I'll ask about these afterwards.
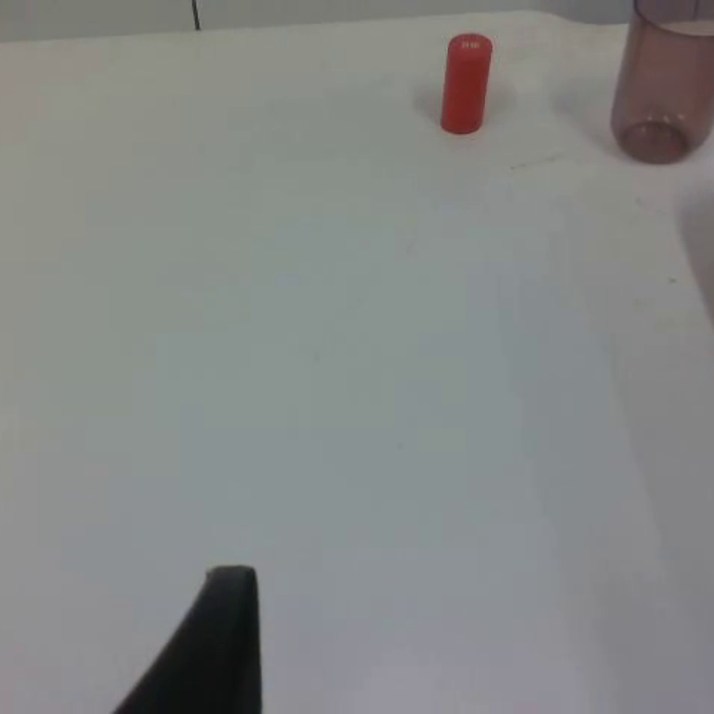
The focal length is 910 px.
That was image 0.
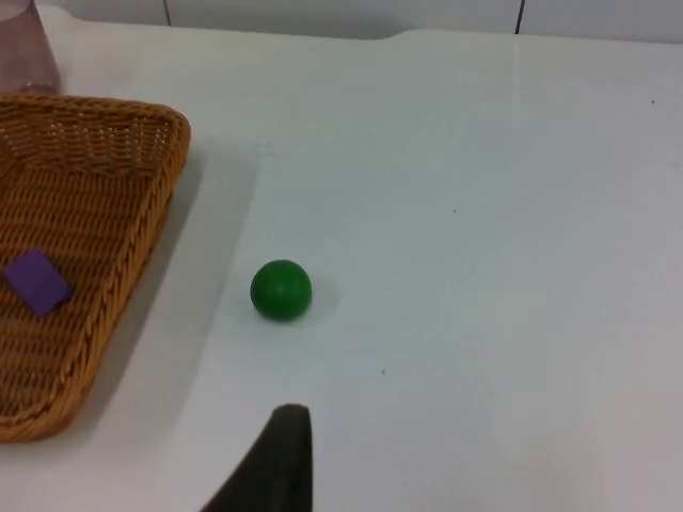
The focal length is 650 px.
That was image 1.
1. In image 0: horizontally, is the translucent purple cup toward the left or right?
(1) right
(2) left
1
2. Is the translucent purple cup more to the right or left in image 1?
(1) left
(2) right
1
